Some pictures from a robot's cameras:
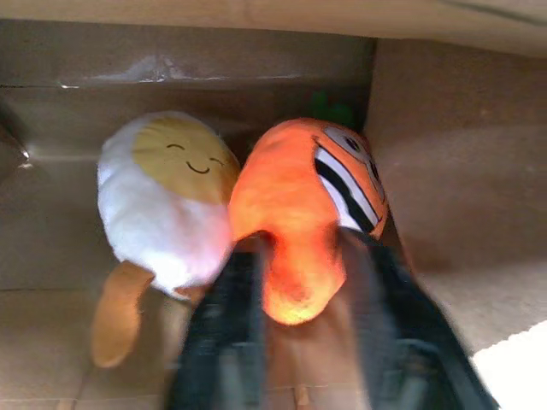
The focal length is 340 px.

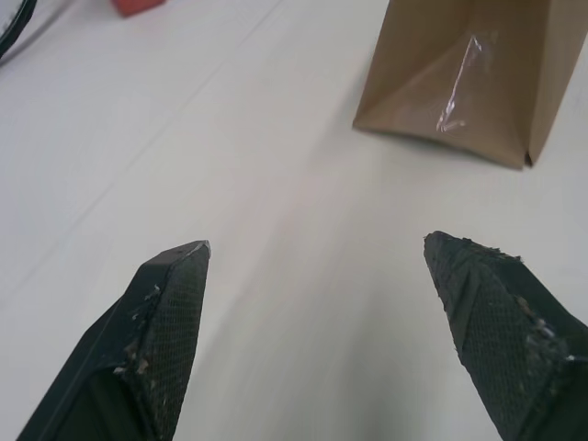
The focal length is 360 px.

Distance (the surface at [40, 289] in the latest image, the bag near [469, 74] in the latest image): 10.9 in.
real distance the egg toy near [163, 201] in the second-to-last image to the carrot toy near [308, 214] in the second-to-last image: 2.9 in.
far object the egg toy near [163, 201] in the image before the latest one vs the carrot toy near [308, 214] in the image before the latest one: The egg toy.
